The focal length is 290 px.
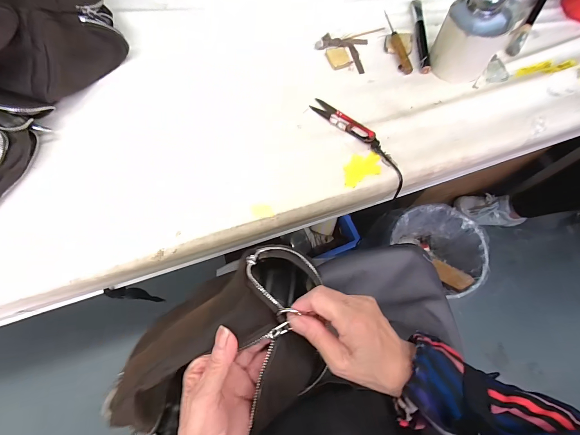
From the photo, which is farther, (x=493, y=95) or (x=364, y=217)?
(x=364, y=217)

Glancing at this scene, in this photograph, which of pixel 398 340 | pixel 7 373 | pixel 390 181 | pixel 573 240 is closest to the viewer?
pixel 398 340

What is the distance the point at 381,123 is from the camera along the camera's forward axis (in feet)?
1.271

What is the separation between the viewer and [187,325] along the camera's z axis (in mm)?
274

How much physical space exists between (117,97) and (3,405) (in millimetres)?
1287

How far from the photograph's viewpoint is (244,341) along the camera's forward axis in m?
0.247

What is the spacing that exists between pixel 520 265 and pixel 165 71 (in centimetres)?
107.1

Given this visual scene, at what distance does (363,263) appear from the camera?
49.7 centimetres

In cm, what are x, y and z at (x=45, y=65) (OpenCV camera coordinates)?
(-29.6, -18.4, 35.7)

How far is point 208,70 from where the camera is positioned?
45.4 cm

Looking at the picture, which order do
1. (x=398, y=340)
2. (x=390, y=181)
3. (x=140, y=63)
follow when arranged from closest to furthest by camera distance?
(x=398, y=340) → (x=390, y=181) → (x=140, y=63)

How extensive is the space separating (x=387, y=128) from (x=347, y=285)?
0.258 metres

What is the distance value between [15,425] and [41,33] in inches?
53.81

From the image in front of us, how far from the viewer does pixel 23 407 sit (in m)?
1.073

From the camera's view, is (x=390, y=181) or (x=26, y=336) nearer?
(x=390, y=181)

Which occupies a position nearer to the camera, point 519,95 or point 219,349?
point 219,349

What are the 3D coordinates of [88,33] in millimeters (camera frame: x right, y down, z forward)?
(-269, -246, 394)

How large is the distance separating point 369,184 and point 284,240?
1.705 ft

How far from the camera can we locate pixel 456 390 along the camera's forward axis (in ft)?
0.773

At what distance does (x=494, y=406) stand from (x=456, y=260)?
0.596 metres

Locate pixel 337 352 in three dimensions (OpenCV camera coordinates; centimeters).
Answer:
(4.0, 11.2, 24.3)

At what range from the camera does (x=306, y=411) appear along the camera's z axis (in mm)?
327

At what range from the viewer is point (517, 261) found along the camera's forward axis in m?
0.898
